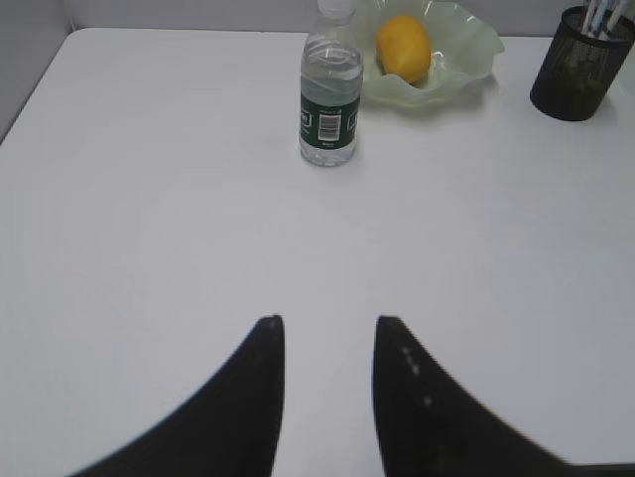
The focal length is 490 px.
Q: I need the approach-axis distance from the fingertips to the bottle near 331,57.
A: About 35.3 cm.
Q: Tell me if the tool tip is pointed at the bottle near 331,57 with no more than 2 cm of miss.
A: No.
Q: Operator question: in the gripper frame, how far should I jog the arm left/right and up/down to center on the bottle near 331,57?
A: 0.8 cm to the right, 5.2 cm up.
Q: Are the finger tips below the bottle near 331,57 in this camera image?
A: Yes.
